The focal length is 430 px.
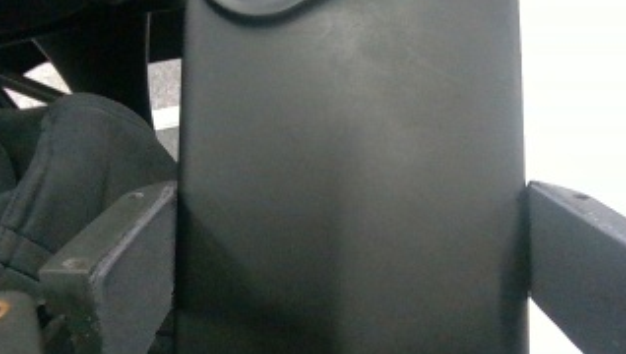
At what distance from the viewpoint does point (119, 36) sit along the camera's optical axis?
38.9cm

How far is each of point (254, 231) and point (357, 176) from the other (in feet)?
0.072

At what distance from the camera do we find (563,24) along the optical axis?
0.337 metres

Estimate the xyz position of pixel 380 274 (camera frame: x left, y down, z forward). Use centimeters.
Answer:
(-1.3, 1.8, 7.9)

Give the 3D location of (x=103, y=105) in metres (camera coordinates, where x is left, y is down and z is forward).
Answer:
(0.138, -0.047, 0.280)

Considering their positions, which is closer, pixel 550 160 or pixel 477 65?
pixel 477 65

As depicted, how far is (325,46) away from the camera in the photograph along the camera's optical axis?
84 millimetres

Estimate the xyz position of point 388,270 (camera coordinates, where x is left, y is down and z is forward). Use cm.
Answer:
(-1.4, 1.7, 7.9)

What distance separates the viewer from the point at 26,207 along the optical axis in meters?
0.188

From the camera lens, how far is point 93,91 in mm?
416

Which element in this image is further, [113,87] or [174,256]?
[113,87]

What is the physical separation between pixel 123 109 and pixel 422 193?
26.5 cm

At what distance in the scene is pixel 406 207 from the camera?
0.263ft

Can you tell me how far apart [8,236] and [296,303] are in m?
0.156

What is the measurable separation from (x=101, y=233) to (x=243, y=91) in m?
0.037

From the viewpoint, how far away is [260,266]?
3.17 inches

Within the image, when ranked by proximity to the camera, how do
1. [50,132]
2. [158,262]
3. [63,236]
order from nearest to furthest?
[158,262] < [63,236] < [50,132]

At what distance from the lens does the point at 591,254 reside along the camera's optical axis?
0.069 metres

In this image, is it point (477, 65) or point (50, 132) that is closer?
point (477, 65)

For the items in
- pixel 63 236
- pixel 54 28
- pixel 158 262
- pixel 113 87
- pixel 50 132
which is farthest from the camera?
pixel 113 87

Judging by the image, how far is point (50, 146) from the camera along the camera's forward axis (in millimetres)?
233

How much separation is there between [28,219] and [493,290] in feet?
0.624
